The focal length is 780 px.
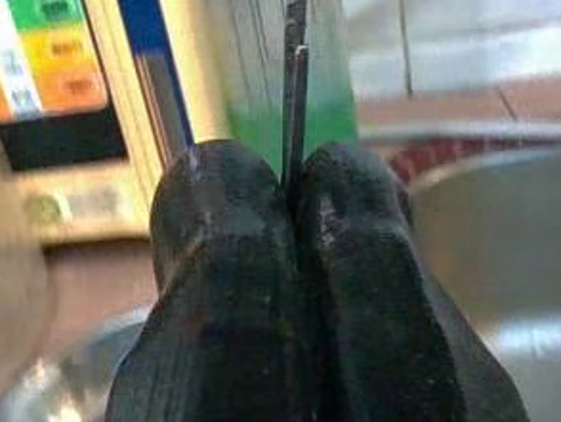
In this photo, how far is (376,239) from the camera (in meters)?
0.08

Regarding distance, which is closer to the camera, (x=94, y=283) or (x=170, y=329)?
(x=170, y=329)

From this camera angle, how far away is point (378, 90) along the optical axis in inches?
20.95

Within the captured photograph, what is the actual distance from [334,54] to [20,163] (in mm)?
161

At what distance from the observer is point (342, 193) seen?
0.09 meters

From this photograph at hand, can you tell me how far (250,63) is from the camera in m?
0.34

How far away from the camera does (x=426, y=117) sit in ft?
1.65

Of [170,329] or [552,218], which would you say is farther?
[552,218]

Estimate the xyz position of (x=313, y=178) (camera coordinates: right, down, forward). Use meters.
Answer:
(0.004, -0.004, 0.093)

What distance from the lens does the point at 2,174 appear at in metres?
0.36

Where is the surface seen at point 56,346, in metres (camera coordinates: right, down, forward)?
(-0.107, 0.064, 0.365)

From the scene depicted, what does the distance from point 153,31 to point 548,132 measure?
251 mm

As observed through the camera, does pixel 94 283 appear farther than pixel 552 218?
No

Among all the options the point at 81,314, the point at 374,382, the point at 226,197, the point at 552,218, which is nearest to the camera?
the point at 374,382

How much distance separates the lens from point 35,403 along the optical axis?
0.965ft

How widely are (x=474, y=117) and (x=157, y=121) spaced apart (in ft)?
0.75

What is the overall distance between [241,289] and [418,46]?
475mm

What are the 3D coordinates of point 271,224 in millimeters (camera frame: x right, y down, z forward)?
(-1, 1, 81)

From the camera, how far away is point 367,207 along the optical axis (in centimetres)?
8.4

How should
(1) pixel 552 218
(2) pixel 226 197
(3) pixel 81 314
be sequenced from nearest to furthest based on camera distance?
(2) pixel 226 197
(3) pixel 81 314
(1) pixel 552 218

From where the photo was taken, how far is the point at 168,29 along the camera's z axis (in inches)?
13.06

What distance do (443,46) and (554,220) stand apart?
134 mm

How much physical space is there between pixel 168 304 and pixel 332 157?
0.03 meters
